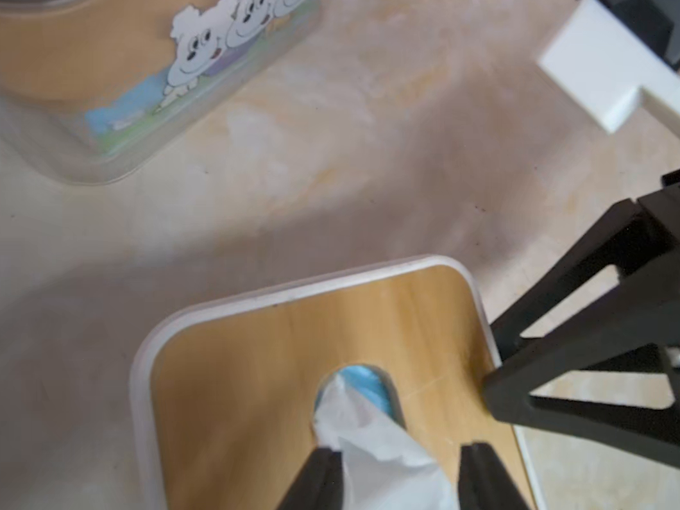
* **TCP delta to the tissue box at pixel column 88, row 47:** left: 98 mm, up: 74 mm and forward: 83 mm
